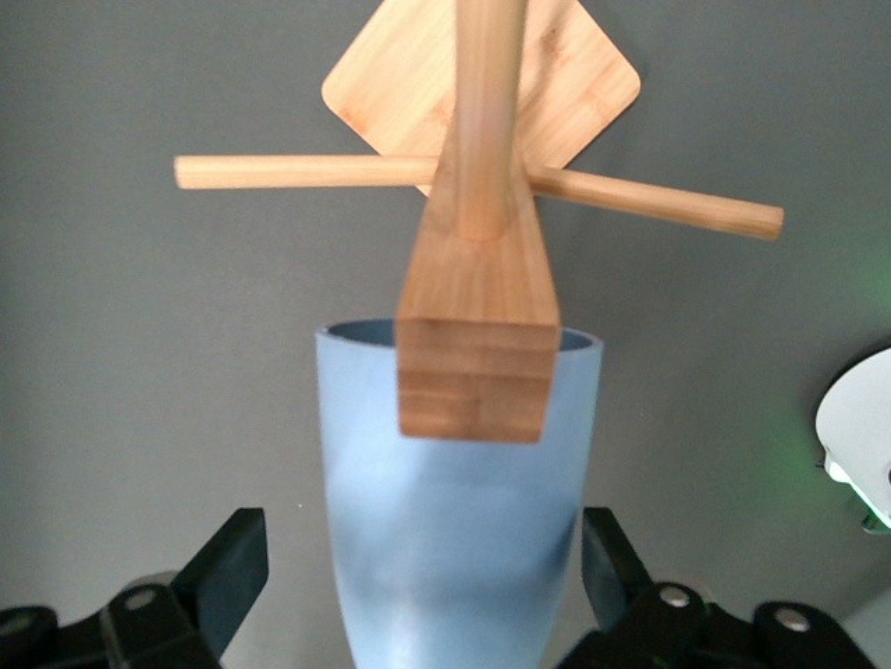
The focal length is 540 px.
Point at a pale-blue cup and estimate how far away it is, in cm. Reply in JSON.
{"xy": [450, 530], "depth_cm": 12.3}
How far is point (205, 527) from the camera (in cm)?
65.1
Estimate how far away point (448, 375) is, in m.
0.09
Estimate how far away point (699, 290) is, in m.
0.45
